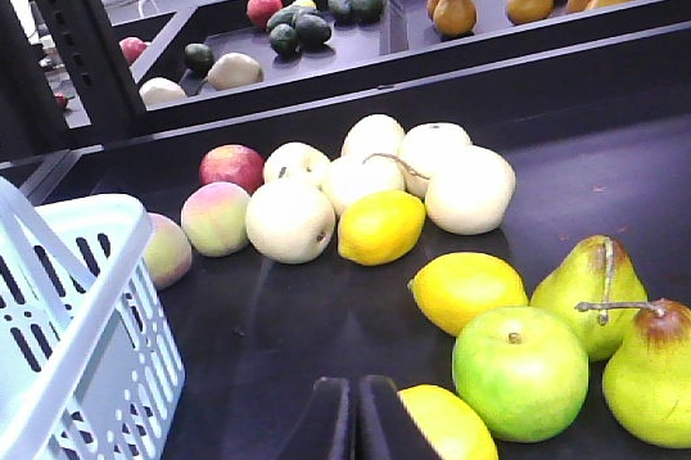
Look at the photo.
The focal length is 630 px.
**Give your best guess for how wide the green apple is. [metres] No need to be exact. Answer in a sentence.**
It's about 0.08 meters across.

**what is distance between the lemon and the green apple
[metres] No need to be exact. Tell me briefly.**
roughly 0.05 meters

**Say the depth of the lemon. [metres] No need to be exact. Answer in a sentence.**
It's 0.35 meters away.

